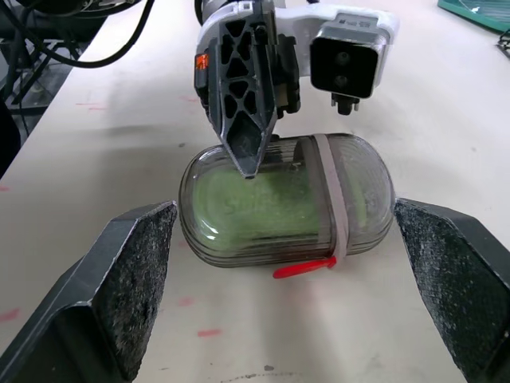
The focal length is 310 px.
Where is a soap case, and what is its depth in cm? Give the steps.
Position in the image: (262, 208)
Edge pixels: (279, 139), (293, 262)
Span in pixels = sqrt((293 - 279)^2 + (262 - 139)^2) = 124 px
Actual span ≈ 6.5 cm
Distance = focal length * actual span / span in pixels = 310 * 6.5 / 124 = 16.2 cm
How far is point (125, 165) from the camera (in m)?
0.222
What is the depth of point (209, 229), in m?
0.149
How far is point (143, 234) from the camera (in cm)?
7.6
